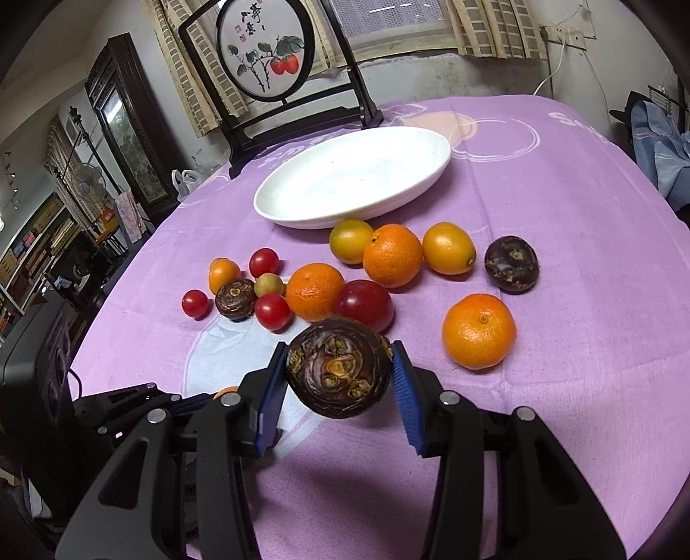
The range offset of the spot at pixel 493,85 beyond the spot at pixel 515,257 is 0.543 m.
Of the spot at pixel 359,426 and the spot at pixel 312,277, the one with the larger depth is the spot at pixel 312,277.
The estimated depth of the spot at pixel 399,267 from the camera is 0.173 m.
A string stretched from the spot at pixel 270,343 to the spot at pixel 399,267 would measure 0.115 m.
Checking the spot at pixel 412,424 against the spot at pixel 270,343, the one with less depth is the spot at pixel 412,424.
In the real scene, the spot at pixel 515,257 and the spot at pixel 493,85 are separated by 1.048 m, point to point.
